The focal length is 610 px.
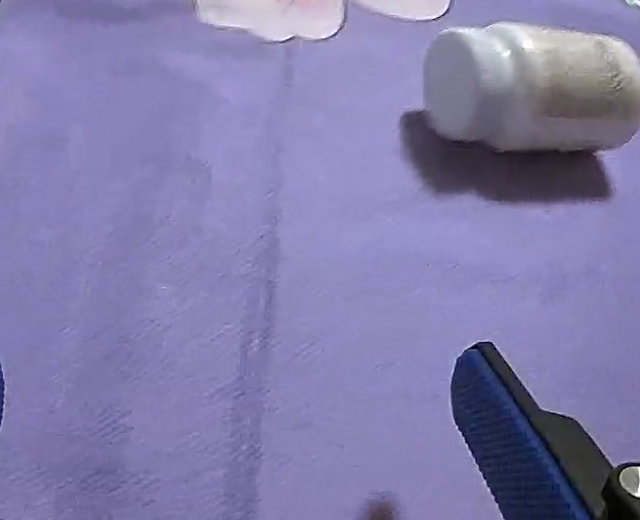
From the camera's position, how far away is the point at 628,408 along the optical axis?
0.546 ft

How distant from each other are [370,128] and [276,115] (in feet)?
0.110

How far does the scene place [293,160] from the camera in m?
0.194

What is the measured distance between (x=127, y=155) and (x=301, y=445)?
101mm

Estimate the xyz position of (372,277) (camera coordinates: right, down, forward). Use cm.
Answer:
(1.5, 0.5, 17.3)

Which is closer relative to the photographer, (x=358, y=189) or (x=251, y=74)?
(x=358, y=189)

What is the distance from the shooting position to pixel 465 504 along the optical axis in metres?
0.139

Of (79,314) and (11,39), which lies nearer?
(79,314)

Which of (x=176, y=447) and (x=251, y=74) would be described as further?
(x=251, y=74)

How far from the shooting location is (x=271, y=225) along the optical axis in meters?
0.176

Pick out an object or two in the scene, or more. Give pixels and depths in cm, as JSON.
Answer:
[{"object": "purple flowered cloth", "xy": [187, 236], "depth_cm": 16.6}, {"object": "white plastic jar", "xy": [535, 86], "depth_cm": 19.2}]

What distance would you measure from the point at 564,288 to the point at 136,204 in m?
0.136

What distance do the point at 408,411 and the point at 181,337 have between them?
60 millimetres

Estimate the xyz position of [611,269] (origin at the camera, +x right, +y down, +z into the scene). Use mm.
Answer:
(103, 6, 199)

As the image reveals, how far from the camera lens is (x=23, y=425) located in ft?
0.406

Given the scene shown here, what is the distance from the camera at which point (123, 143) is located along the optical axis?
0.181 meters

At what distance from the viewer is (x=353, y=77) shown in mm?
229

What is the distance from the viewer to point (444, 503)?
0.138 metres
